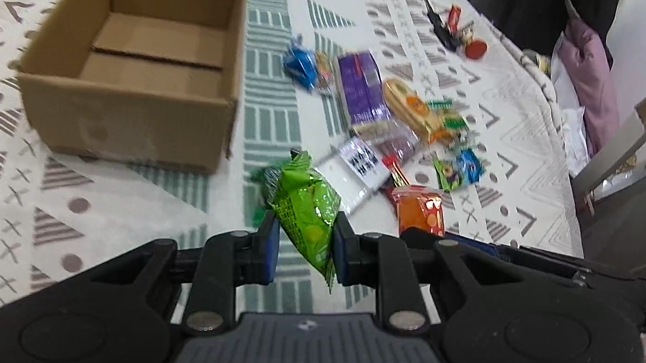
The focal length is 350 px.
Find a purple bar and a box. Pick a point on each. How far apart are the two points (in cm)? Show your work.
Purple bar: pixel (361, 87), depth: about 37.7 cm
Box: pixel (131, 70), depth: about 31.3 cm
Difference in the image plane: about 23.8 cm
Depth difference = 37.7 - 31.3 = 6.4 cm
Distance = sqrt(difference in the image plane^2 + depth difference^2) = sqrt(23.8^2 + 6.4^2) = 24.6 cm
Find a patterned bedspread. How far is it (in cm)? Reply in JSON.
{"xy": [25, 217], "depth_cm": 20.5}
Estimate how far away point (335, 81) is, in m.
0.405
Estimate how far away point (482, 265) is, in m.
0.083
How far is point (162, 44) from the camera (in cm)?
34.5
